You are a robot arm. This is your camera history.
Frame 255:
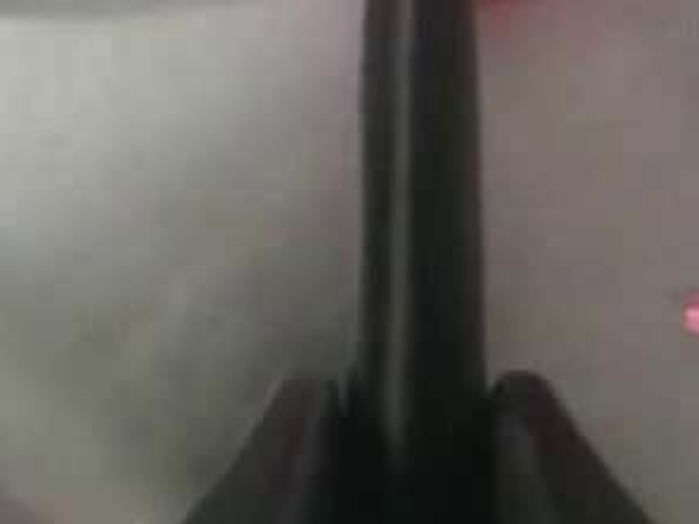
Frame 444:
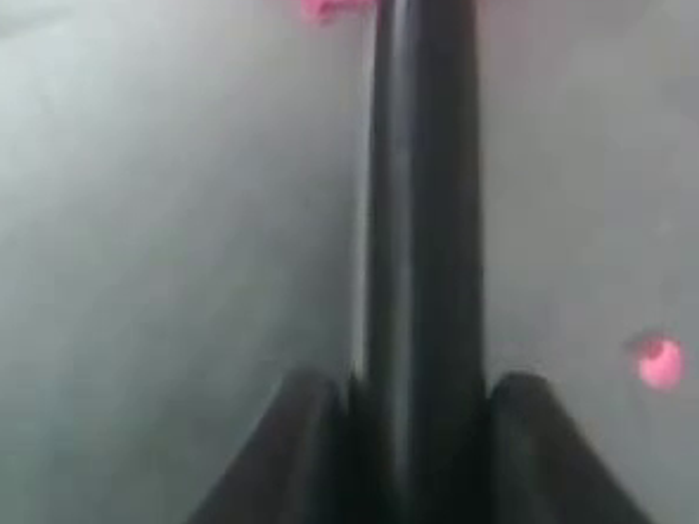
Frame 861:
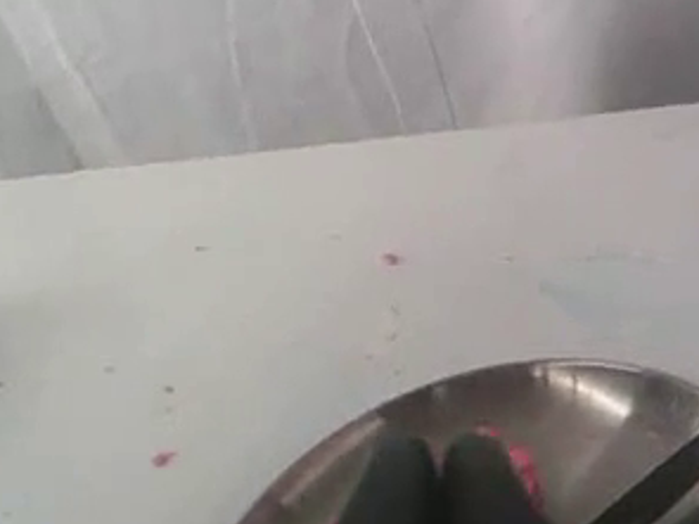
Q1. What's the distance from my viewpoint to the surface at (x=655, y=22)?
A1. 79.0 cm

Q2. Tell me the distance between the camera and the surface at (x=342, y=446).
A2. 55.3 cm

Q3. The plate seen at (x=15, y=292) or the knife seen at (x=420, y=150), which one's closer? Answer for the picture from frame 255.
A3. the knife

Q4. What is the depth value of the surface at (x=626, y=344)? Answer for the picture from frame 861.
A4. 56.1 cm

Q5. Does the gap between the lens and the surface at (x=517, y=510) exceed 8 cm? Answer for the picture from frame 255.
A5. yes

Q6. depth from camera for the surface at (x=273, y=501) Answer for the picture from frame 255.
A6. 10.0 cm

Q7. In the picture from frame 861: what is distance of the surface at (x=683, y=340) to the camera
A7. 54.9 cm

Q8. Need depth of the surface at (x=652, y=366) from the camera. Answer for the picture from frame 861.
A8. 54.2 cm

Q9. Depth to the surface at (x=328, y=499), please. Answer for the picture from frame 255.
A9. 10.7 cm

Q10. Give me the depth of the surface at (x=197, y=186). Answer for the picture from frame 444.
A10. 15.6 cm

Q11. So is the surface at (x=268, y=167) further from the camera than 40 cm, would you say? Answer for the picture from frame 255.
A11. no

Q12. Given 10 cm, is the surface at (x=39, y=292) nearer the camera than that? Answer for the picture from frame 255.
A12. no

